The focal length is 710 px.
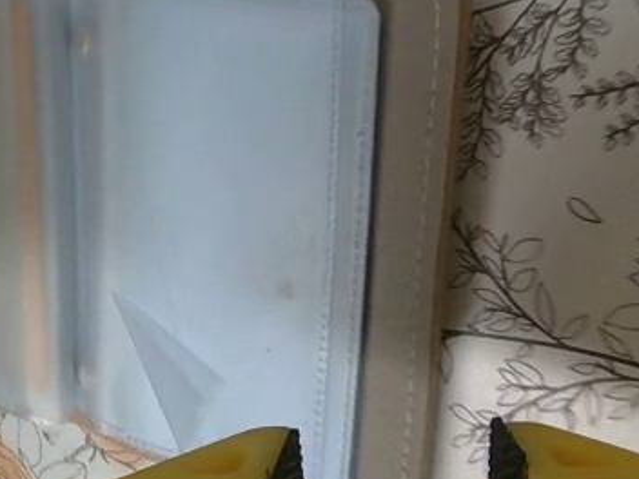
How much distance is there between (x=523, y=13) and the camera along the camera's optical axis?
10.2cm

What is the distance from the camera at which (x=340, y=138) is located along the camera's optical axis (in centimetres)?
11.5

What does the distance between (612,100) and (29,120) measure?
11.4cm

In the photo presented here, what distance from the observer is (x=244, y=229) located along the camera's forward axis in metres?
0.129

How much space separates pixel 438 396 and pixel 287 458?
0.139ft

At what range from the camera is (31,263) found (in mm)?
158

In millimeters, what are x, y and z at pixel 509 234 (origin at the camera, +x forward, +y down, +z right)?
(112, -1, 31)

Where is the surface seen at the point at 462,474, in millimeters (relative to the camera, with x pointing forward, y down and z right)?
(127, 41, 25)

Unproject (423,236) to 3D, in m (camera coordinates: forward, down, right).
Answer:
(0.112, -0.001, 0.017)

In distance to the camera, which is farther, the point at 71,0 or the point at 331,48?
the point at 71,0

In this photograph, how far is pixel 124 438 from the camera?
0.156 m

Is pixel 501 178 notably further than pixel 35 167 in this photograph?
No

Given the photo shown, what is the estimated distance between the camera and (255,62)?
0.390 feet

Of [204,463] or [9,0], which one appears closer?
[204,463]

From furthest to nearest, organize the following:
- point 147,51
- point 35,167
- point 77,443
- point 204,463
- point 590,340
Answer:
point 77,443, point 35,167, point 147,51, point 590,340, point 204,463

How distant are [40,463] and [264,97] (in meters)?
0.121

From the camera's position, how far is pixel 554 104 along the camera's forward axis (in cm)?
10.3

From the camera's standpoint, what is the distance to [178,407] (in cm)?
14.7

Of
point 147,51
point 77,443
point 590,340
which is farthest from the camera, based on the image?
point 77,443

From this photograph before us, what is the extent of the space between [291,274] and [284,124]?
0.026m

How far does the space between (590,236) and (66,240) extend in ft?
0.341

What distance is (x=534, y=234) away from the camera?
0.360 feet

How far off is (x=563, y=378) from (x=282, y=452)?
50 mm
